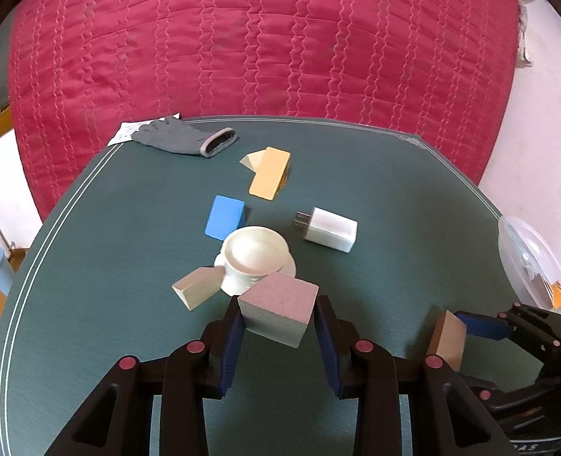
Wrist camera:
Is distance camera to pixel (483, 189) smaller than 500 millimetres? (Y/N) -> N
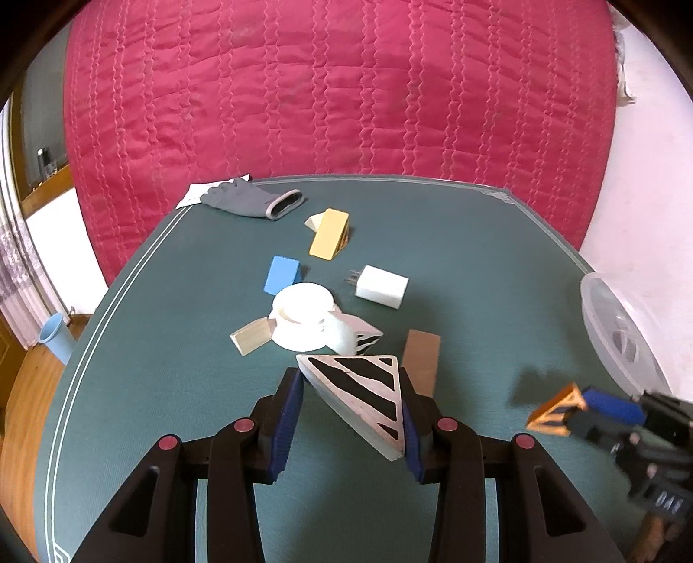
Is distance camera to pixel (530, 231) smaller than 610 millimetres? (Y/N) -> Y
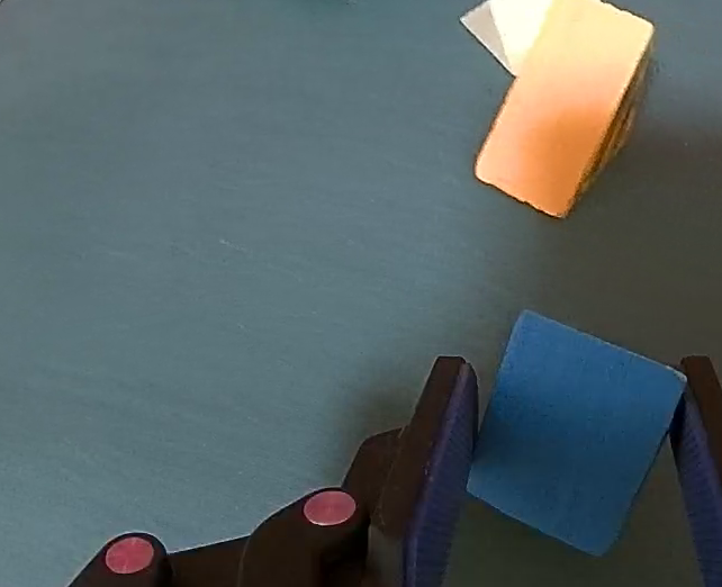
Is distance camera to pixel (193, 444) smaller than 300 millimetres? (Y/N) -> Y
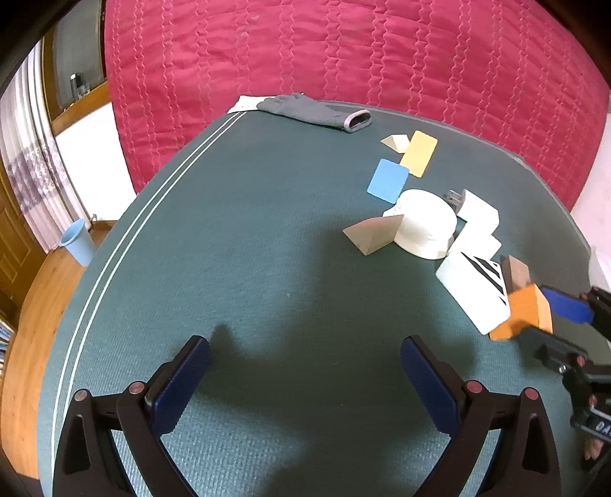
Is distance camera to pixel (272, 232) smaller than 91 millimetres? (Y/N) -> N
